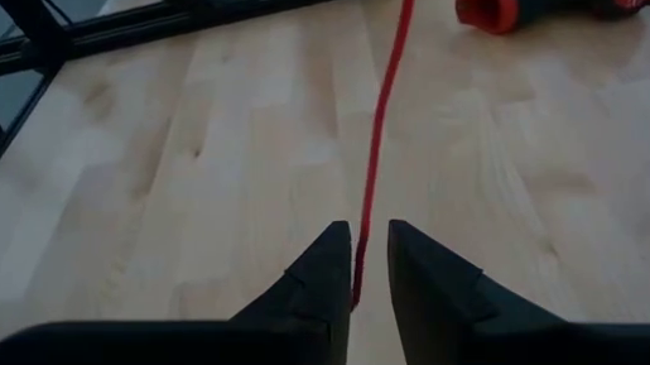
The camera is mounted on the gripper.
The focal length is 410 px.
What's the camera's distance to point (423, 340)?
Roughly 7.6 centimeters.
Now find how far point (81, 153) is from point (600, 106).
Roughly 48.0 centimeters in a straight line.
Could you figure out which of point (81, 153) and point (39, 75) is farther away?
That's point (39, 75).
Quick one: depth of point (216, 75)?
Around 46.0 centimeters.
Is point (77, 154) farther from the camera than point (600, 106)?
yes
